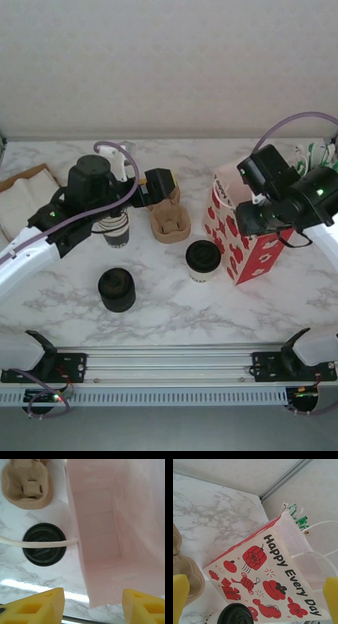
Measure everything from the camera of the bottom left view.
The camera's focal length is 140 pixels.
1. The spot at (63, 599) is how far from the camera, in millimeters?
94mm, roughly.
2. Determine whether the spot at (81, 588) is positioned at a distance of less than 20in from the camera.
Yes.
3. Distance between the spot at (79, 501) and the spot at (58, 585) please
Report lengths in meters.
About 0.246m apart.
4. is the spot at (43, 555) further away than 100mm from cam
Yes.
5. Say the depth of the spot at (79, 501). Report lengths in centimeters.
The depth is 38.5cm.
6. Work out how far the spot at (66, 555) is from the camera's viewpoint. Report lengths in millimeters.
390mm, roughly.
